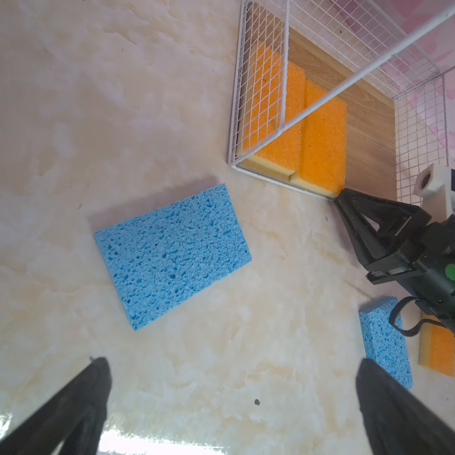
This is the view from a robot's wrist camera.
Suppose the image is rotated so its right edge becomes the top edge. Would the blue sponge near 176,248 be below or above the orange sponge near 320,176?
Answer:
Below
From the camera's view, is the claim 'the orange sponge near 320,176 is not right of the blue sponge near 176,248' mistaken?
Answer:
Yes
